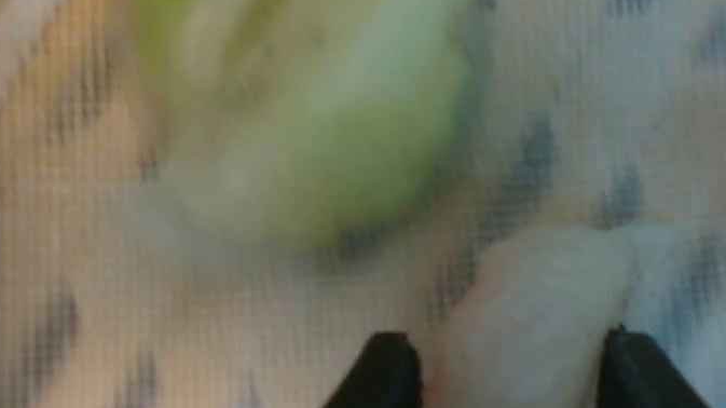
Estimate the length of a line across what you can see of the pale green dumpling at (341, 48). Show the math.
Actual size: about 3.9 cm
Endpoints: (148, 87), (468, 23)
Apparent size = sqrt((468 - 148)^2 + (87 - 23)^2) = 326 px
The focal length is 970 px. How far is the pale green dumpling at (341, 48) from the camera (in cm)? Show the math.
Depth = focal length * actual size / apparent size = 970 * 3.9 / 326 = 11.6 cm
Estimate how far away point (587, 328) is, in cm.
11.5
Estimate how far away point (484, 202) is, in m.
0.122
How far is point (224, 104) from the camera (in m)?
0.112
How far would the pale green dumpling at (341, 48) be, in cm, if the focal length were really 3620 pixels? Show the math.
Depth = focal length * actual size / apparent size = 3620 * 3.9 / 326 = 43.3 cm
